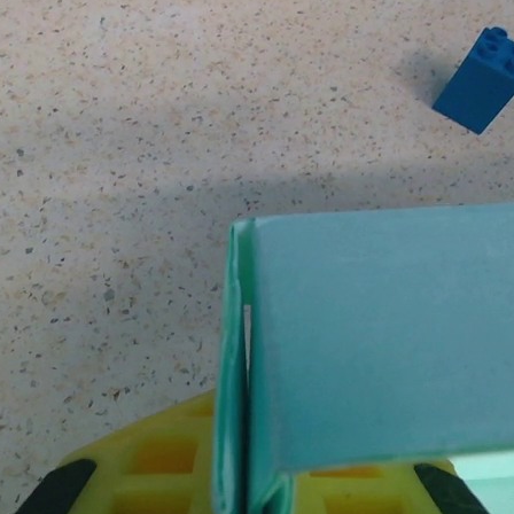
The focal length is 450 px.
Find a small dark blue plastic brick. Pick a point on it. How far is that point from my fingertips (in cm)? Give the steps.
Where the fingertips would meet: at (253, 413), depth ≈ 9.3 cm
Small dark blue plastic brick: at (493, 71), depth ≈ 22.7 cm
Forward = object depth - fingertip depth = 22.7 - 9.3 = 13.4 cm
Right of the fingertips ≈ 12.5 cm
Down from the fingertips ≈ -12.6 cm
Total distance = sqrt(forward^2 + right^2 + down^2) = sqrt(13.4^2 + 12.5^2 + (-12.6)^2) = 22.2 cm
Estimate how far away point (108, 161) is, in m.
0.210
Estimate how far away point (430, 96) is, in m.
0.267
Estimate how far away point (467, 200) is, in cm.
23.2
